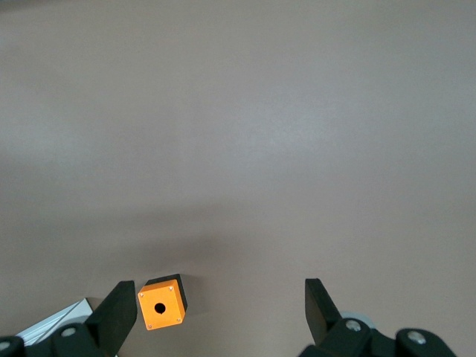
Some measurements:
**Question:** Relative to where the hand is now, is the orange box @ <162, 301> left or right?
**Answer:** left

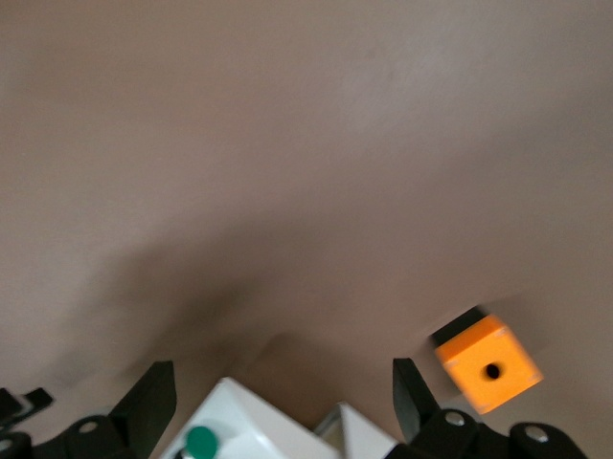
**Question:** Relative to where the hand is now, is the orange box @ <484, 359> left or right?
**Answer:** right

